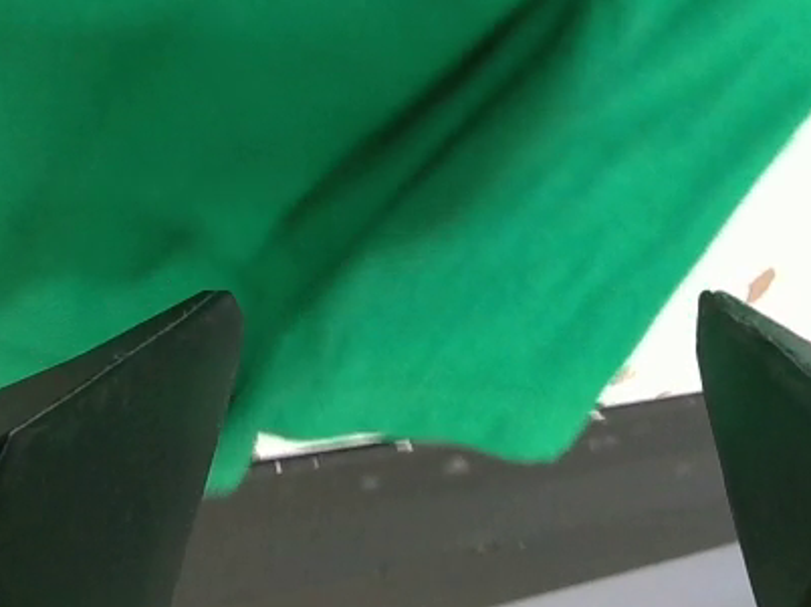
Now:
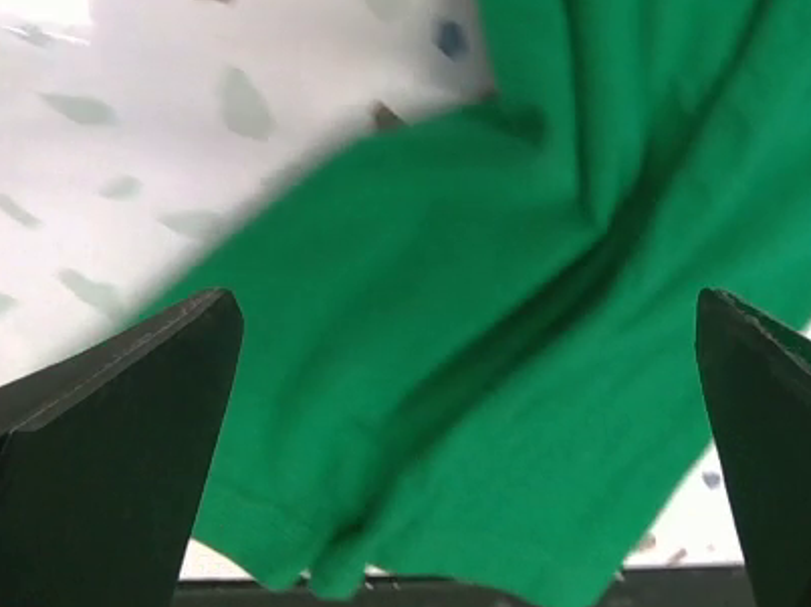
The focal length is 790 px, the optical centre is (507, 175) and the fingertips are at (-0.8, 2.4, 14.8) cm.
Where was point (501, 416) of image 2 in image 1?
[419, 240]
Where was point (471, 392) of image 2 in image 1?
[374, 209]
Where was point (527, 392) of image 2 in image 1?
[453, 207]
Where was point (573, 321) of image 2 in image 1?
[521, 92]
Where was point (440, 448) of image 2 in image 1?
[337, 287]
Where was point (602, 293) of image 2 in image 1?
[563, 48]
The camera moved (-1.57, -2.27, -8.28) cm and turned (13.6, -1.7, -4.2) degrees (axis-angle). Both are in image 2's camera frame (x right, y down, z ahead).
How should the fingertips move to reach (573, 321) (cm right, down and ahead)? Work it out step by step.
In image 1: (521, 92)
Lens distortion: small
With the camera's turn undone = (521, 92) rotated by (-13.6, 1.7, 4.2) degrees = (544, 282)
Parallax in y = 282 - 321 = -39 px
Pixels from centre = 282 - 175 = 107 px
Depth = (focal length × move down - pixels from centre × move ahead) / parallax = (790 × (-2.27) - 107 × (-8.28)) / (-39) = (-1793.3 - (-885.96)) / (-39) = -907.34 / (-39) = 23.3 cm
Right of the camera = (x - centre x) × depth / focal length = (573 - 507) × 23.3 / 790 = 1.9 cm
Down from the camera = (y - centre y) × depth / focal length = (321 - 175) × 23.3 / 790 = 4.3 cm
From the fingertips = (right, down, depth) - fingertips = (1.9, 4.3, 23.3) - (-0.8, 2.4, 14.8) = (2.7, 1.9, 8.5) cm
Between the fingers? no
